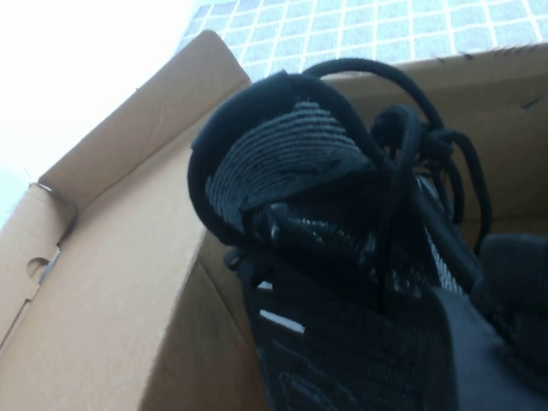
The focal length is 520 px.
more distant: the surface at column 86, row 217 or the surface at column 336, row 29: The surface at column 336, row 29.
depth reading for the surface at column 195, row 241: 23.4 centimeters.
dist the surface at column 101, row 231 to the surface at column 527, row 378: 31.9 centimeters.
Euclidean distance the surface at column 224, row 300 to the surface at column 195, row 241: 3.7 centimeters.
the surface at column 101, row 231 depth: 35.5 centimeters.
